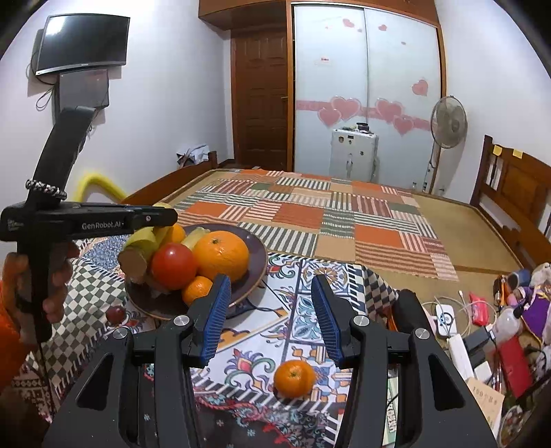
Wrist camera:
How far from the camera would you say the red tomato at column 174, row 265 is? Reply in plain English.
The camera is 0.187 m from the red tomato at column 174, row 265.

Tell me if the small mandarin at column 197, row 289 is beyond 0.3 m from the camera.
No.

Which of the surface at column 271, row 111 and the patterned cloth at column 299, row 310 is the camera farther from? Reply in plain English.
The surface at column 271, row 111 sits farther back.

